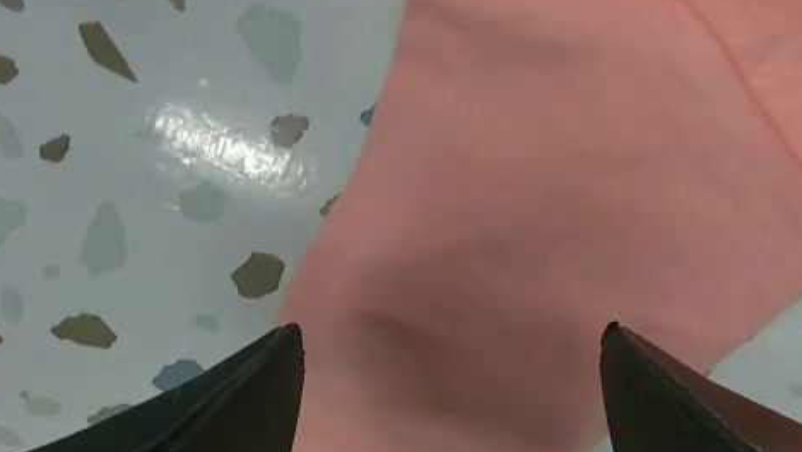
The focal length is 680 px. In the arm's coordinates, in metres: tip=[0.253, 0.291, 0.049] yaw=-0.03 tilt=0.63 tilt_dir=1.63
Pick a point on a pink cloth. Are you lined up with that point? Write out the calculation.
Pink cloth: at (679, 77)
Where the gripper would land, going straight down: (459, 299)
Gap right in the image ≈ 0.051 m
Gap up in the image ≈ 0.058 m
Image right, in the arm's axes = (cos(yaw), sin(yaw)) = (cos(-0.03), sin(-0.03)) = (1.000, -0.030)
Image up, in the arm's axes = (-sin(yaw), cos(yaw)) = (0.030, 1.000)
Move = gap right * image right + gap up * image up = 0.051 * (1.000, -0.030) + 0.058 * (0.030, 1.000) = (0.053, 0.056) m
Goal = tip + move = (0.253, 0.291) + (0.053, 0.056) = (0.306, 0.347) m
Distance to move = sqrt(0.053^2 + 0.056^2) = 0.077 m
Lined up (within 0.02 m)? 0.077 >= 0.02, so no
